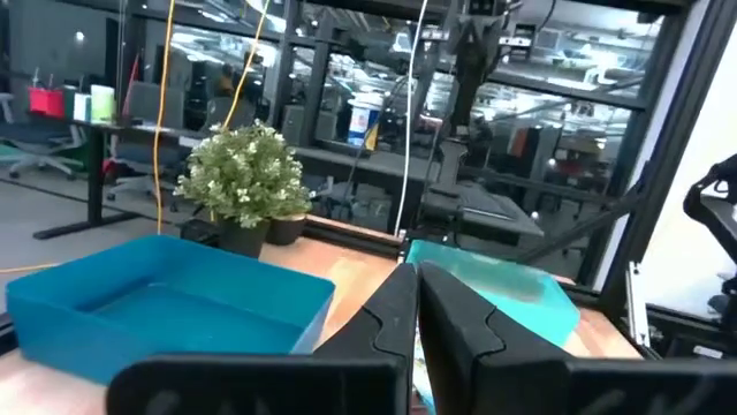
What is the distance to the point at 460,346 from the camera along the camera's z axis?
67 millimetres

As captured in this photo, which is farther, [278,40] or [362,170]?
[278,40]

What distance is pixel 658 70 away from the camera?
8.933 feet

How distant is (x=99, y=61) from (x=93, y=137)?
147.9 cm

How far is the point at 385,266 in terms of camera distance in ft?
2.393

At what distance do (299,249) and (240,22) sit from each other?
347.6 centimetres

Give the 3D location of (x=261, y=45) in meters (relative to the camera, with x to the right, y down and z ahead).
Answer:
(-0.988, -1.489, 3.334)

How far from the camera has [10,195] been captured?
301.0cm

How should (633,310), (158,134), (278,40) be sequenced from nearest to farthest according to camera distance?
(633,310) → (158,134) → (278,40)

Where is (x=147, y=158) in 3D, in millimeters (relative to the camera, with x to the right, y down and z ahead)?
(-2060, -485, 3405)

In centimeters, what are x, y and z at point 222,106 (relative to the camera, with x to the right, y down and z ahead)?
(-142.5, -100.0, 355.1)

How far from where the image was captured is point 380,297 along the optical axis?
7.9 cm

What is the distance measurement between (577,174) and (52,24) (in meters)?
5.141

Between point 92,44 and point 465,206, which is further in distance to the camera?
point 92,44

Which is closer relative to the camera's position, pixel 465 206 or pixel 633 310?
pixel 633 310

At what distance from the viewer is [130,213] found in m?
3.166

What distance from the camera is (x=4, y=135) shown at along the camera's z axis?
3.792 meters

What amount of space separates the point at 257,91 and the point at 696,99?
3338 mm

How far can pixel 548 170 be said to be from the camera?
350.2 centimetres

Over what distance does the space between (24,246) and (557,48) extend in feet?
13.061

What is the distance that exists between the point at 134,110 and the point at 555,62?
11.935ft

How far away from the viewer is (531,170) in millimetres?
3532

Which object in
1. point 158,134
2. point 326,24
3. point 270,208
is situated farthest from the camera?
point 158,134
